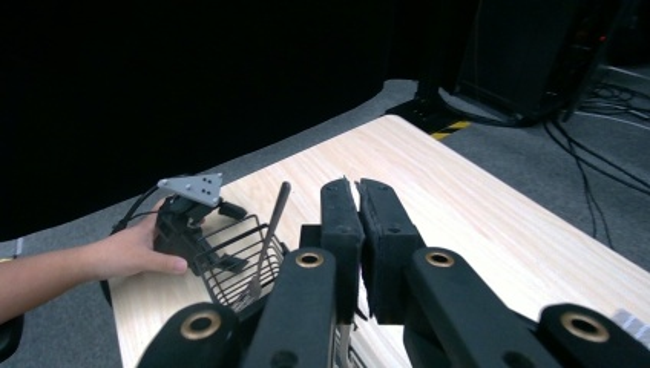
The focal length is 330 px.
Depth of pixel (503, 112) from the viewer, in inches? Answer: I'd estimate 68.3 inches.
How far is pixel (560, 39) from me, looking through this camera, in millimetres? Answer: 1393 millimetres from the camera.
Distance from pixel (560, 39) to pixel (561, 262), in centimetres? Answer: It comes to 136.7 centimetres.
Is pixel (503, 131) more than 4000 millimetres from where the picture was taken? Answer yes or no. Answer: no
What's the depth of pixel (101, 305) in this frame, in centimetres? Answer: Somewhere near 116.6 centimetres.
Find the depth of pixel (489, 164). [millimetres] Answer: I'd estimate 1507 millimetres.
